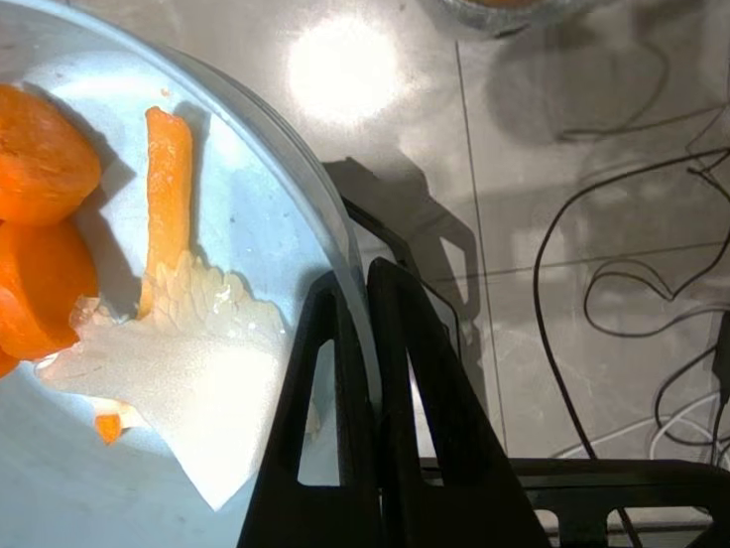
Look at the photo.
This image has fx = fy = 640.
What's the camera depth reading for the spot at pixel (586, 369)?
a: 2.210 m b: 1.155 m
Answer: b
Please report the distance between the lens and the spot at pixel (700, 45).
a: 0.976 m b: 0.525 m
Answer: a
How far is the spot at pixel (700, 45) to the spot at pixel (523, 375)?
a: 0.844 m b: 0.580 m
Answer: b
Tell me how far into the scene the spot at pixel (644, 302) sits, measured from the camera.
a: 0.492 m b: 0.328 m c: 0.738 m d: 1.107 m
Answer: d
